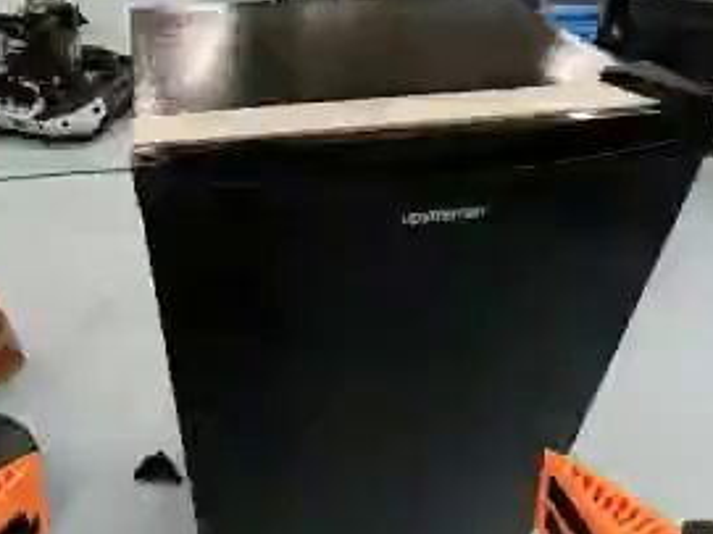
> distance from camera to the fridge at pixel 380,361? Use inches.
23.2 in
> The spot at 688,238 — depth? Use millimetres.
1938 mm
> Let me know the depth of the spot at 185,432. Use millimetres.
588 mm
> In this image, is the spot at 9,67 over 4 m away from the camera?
no
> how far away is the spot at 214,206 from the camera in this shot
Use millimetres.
454 mm
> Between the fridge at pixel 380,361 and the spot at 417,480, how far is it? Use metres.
0.212 m
